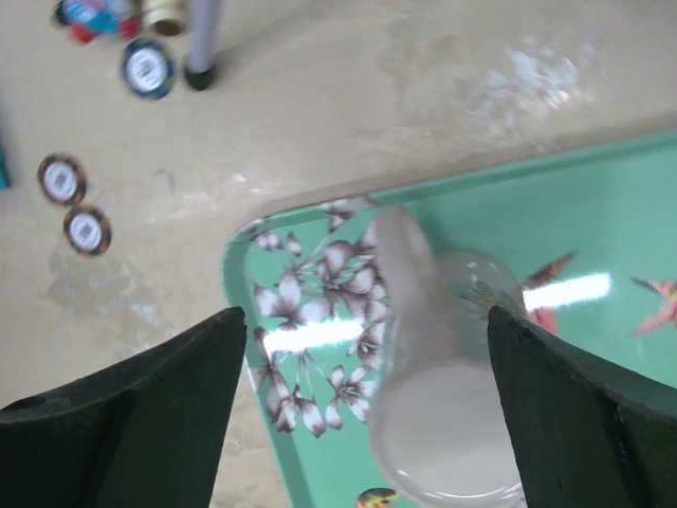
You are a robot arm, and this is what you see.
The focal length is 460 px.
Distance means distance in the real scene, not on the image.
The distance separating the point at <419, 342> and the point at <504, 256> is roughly 13 cm.
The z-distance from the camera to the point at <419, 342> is 19 cm.
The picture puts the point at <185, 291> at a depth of 36 cm.
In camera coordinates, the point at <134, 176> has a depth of 35 cm.
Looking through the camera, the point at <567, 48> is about 26 cm away.
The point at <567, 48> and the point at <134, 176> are 30 cm apart.
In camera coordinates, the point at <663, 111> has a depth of 25 cm.
